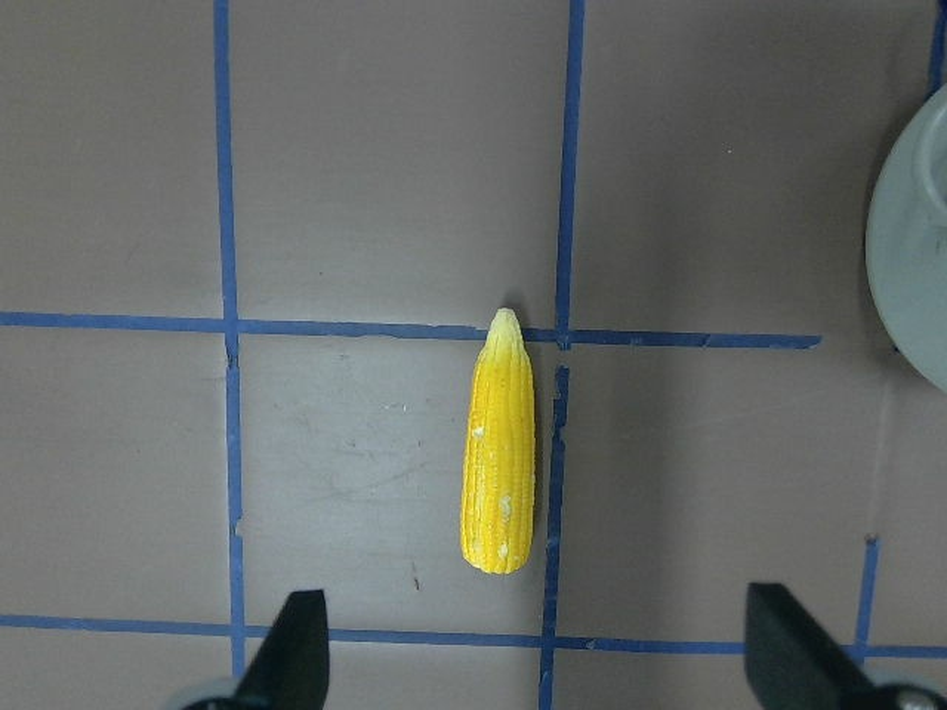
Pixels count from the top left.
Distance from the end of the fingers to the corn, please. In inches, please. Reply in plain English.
Roughly 11.5 inches.
